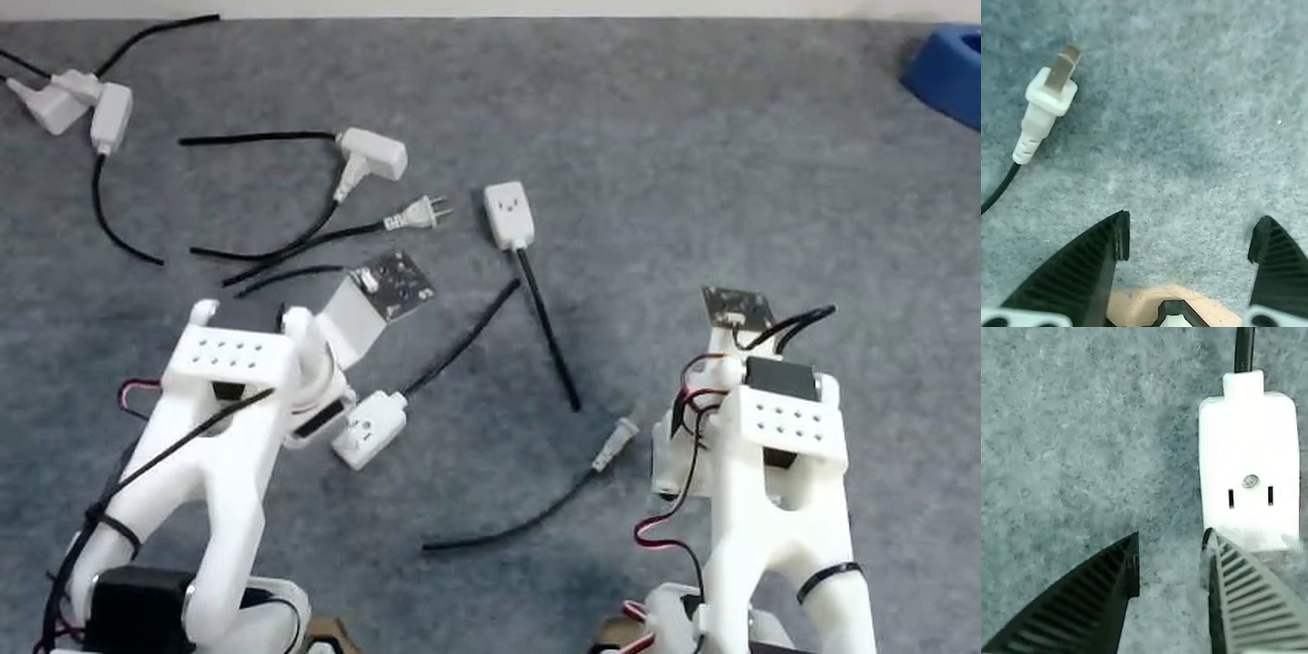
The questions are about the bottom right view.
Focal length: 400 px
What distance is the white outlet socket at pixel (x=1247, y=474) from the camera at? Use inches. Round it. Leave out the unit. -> 5
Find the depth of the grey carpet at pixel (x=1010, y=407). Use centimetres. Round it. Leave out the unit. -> 14
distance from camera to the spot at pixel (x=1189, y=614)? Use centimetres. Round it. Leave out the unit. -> 16
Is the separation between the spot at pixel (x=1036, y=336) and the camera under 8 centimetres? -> no
